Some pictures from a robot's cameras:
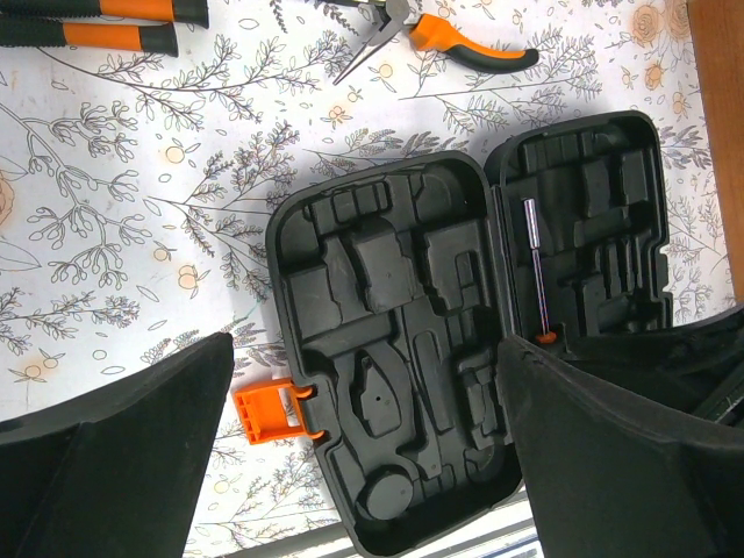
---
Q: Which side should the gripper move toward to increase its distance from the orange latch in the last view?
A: right
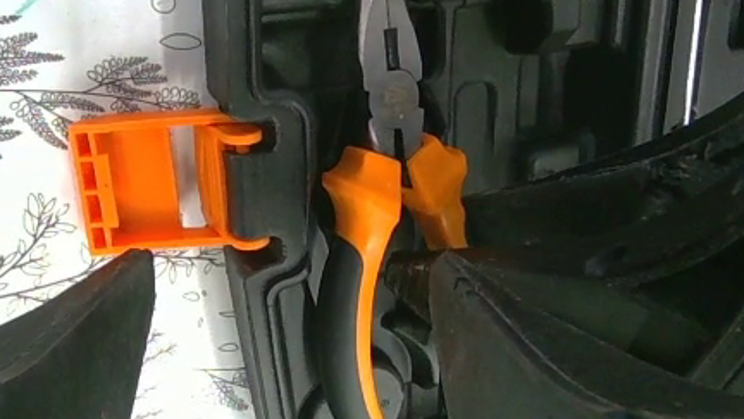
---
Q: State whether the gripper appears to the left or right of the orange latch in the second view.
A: right
